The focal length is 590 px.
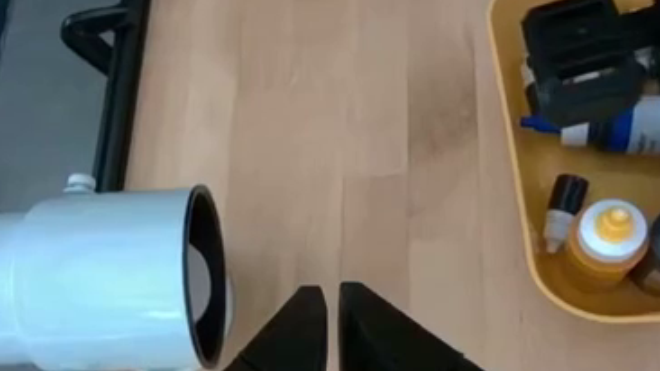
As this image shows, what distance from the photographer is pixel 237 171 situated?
1.495ft

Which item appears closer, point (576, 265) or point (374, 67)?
point (576, 265)

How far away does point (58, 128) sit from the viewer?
1.65 m

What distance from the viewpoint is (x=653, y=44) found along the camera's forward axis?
230 millimetres

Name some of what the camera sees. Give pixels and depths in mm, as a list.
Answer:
- white cylinder (69, 307): 286 mm

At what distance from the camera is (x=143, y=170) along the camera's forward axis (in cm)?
48.2

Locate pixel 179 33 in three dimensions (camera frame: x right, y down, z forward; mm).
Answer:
(-136, -136, 519)

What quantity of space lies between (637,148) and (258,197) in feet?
0.82

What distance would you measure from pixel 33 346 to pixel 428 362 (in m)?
0.28

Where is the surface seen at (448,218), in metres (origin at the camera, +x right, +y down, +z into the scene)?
(0.077, 0.023, 0.396)

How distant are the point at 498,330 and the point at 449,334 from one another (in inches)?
1.15

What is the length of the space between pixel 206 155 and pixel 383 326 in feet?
1.31

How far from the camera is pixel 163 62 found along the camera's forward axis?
51.4cm

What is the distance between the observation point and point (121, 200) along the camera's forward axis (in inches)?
12.43

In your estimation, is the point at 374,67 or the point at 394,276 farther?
the point at 374,67

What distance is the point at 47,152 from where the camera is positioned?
1629 millimetres

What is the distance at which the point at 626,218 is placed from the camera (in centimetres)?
27.1

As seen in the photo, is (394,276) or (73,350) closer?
(73,350)
